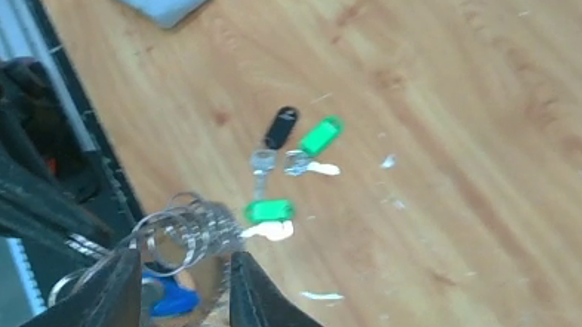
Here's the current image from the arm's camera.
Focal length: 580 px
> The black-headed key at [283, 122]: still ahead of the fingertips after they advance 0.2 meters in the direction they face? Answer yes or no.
yes
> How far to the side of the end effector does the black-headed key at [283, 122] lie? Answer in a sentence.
I'd say 0.080 meters to the right.
